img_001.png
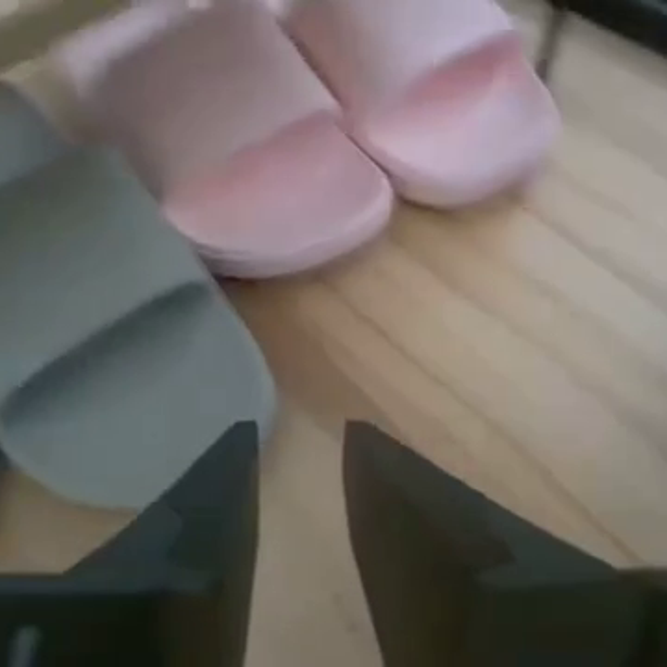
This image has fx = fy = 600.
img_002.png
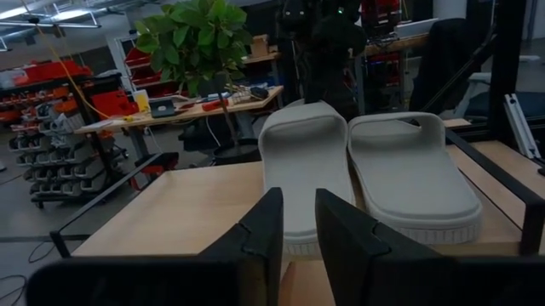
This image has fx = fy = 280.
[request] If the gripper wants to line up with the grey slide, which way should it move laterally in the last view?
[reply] Right.
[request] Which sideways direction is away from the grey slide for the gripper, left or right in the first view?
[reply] Right.
